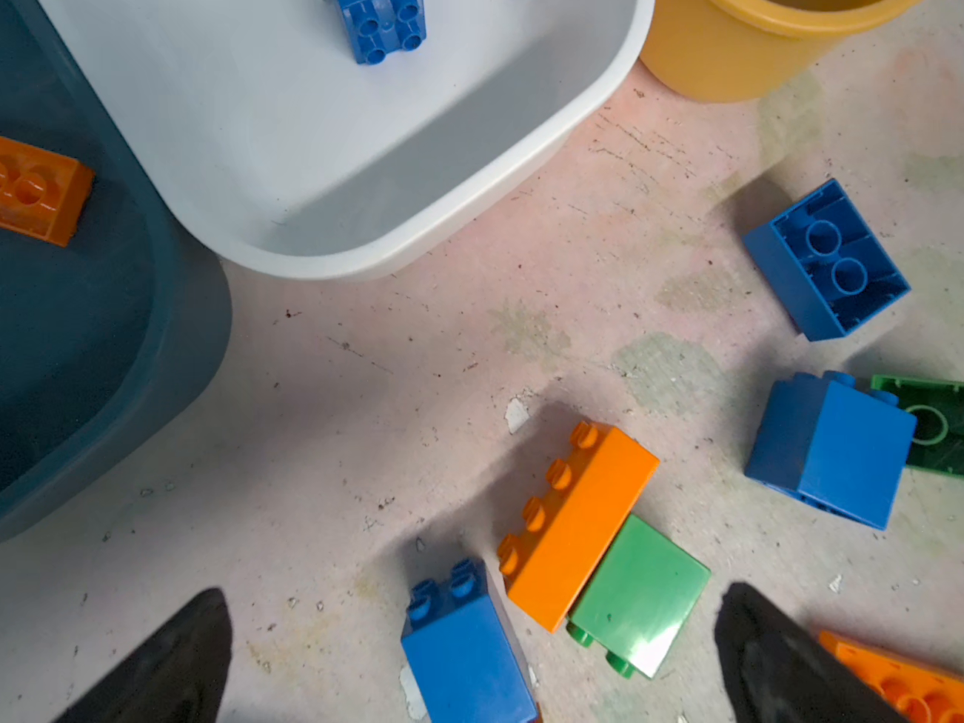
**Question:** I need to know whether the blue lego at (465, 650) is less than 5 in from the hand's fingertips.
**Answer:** Yes.

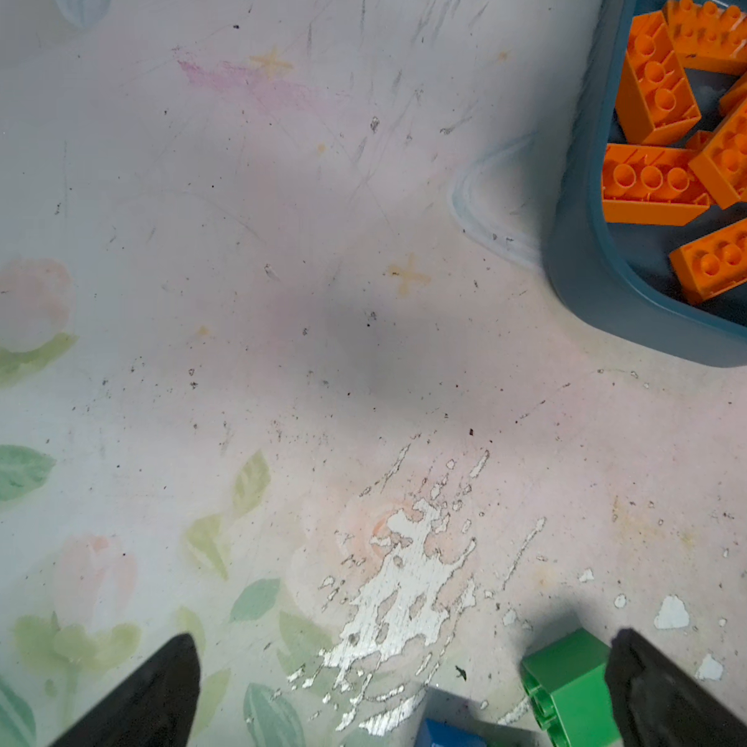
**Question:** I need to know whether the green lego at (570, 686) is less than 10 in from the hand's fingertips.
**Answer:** Yes.

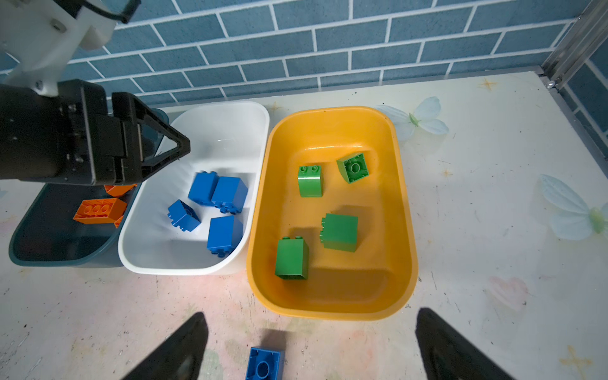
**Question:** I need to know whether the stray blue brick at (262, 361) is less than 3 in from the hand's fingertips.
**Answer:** No.

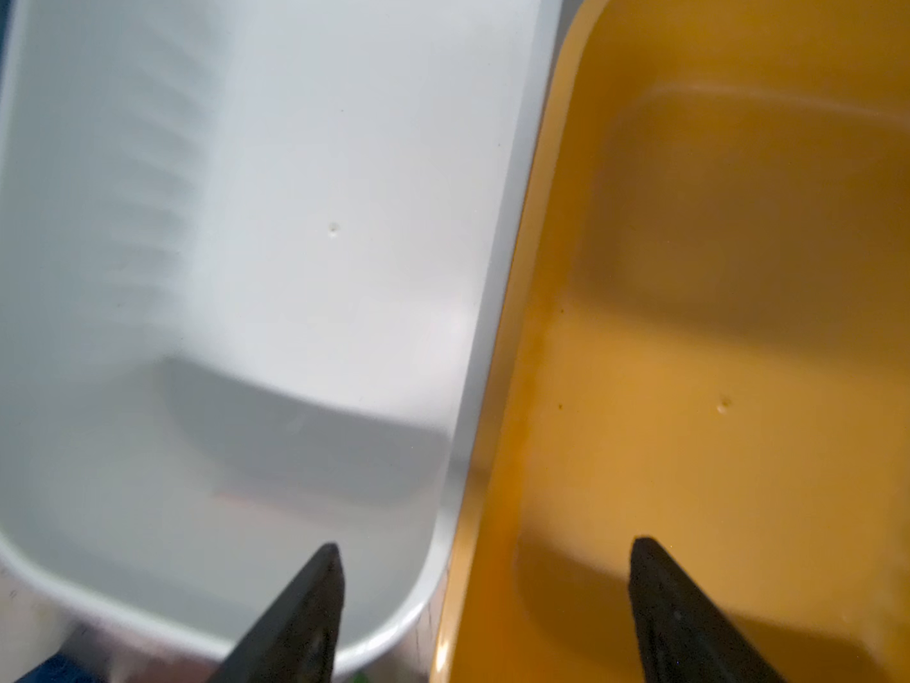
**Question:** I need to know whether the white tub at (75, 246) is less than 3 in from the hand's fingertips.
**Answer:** No.

